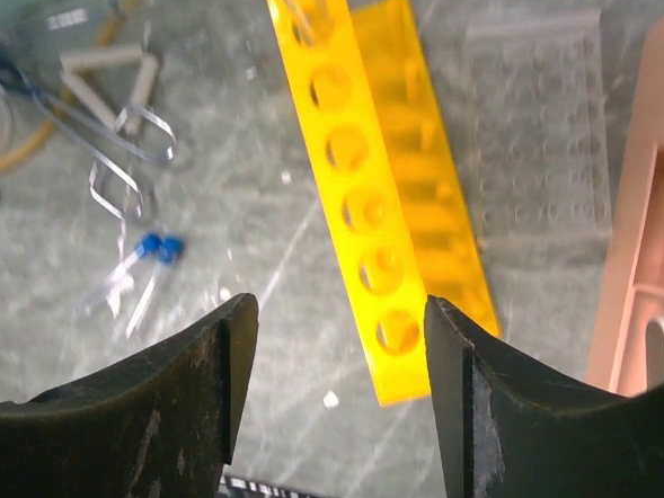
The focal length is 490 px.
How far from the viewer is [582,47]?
0.303 m

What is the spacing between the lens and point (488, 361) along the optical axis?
0.290ft

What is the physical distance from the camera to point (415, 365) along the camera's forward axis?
24.4 cm

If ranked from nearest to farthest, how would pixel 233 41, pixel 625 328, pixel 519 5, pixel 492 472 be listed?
pixel 492 472
pixel 625 328
pixel 519 5
pixel 233 41

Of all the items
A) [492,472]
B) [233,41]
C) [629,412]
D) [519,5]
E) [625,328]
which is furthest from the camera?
[233,41]

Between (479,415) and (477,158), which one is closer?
(479,415)

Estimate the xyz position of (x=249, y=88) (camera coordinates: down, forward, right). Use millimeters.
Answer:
(-112, 344, -57)

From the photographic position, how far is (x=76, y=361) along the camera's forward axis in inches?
15.09

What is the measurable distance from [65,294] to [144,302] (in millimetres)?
65

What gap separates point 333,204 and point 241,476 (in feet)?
0.768

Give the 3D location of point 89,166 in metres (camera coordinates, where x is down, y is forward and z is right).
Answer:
(-0.061, 0.370, -0.179)

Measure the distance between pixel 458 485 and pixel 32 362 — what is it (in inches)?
15.49

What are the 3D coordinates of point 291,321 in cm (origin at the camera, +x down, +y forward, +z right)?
(5.2, 35.0, -2.8)

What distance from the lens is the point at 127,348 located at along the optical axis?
1.230ft

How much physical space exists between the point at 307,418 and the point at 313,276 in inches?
4.05

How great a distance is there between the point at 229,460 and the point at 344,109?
17.5cm

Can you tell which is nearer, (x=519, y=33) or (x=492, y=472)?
(x=492, y=472)

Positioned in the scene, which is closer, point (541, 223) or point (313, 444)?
point (541, 223)

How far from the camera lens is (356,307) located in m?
0.249

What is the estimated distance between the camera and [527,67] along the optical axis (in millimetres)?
310

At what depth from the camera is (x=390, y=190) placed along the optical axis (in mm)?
242

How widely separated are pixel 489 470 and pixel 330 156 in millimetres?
194

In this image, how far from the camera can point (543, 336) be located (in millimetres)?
319
